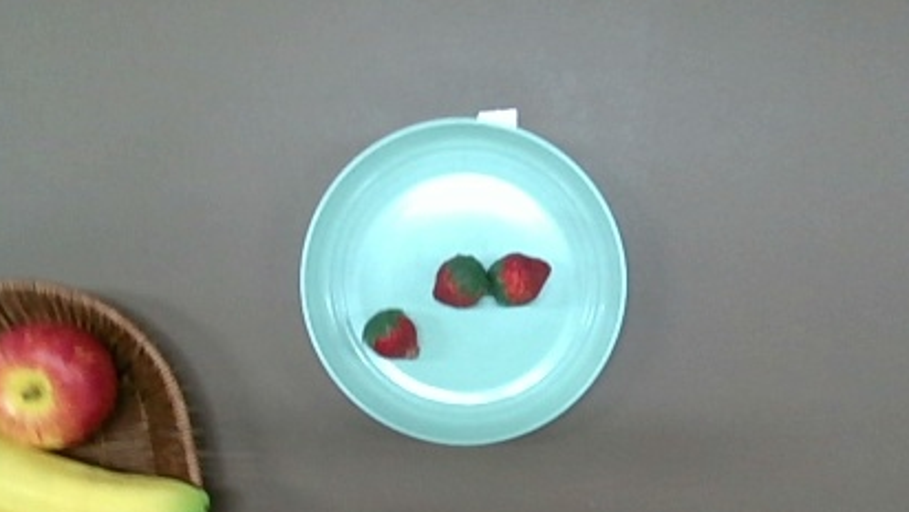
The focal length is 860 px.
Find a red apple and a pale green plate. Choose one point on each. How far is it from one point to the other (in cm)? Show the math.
Red apple: pixel (43, 385), depth ≈ 48.5 cm
Pale green plate: pixel (446, 195), depth ≈ 52.9 cm
Offset across the image ≈ 25.6 cm
Depth offset = 52.9 - 48.5 = 4.4 cm
Distance = √(offset across the image² + depth offset²) = √(25.6² + 4.4²) = 26.0 cm
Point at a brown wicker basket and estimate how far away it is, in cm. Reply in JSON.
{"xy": [162, 431], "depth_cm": 54.0}
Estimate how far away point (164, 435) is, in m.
0.541
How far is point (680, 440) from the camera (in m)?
0.554
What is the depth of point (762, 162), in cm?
52.8
